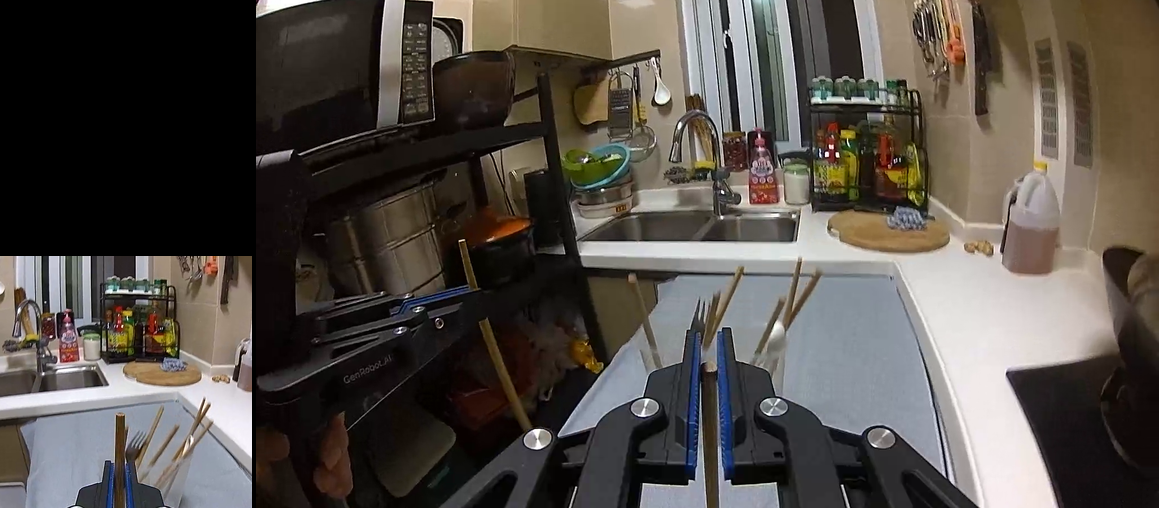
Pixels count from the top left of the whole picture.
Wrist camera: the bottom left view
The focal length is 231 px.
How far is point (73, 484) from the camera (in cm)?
48.3
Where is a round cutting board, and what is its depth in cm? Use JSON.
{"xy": [161, 374], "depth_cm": 95.2}
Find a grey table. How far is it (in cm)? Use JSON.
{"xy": [75, 450], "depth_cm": 59.6}
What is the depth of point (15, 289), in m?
1.028
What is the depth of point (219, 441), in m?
0.601
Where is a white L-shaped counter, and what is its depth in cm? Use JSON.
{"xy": [232, 405], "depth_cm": 72.4}
